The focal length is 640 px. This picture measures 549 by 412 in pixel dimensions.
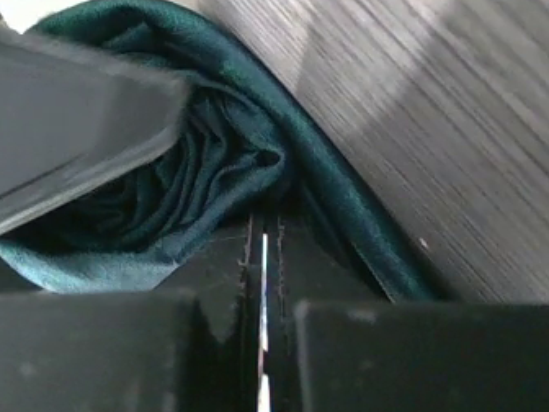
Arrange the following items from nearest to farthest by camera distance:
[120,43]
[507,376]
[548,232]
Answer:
[507,376] < [548,232] < [120,43]

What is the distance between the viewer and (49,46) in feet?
0.357

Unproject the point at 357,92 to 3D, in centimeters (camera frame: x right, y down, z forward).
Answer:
(1.1, -1.6, 8.8)

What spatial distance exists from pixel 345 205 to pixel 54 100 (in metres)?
0.053

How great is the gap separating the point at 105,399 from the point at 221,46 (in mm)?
91

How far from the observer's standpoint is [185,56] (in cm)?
12.8

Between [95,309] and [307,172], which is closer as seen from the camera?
[95,309]

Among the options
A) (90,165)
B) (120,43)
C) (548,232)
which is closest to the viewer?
(548,232)

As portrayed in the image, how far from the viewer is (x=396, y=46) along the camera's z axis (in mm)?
71

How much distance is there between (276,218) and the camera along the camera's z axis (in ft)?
0.402

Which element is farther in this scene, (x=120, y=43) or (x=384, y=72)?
(x=120, y=43)

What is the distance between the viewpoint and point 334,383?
37 mm

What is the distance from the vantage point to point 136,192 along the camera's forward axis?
13.3 cm

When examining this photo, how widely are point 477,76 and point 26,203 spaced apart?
7.4 centimetres

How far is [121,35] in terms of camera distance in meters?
0.132

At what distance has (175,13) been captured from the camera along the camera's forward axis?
0.400 feet

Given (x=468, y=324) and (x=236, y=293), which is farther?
(x=236, y=293)

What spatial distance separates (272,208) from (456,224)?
0.041 m

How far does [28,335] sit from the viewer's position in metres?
0.035

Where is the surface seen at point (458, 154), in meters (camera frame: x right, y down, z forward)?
(0.022, -0.006, 0.077)

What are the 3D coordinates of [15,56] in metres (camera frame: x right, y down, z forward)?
(-0.044, -0.026, 0.107)

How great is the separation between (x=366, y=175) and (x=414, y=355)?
7.5cm

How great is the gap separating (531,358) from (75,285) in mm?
106
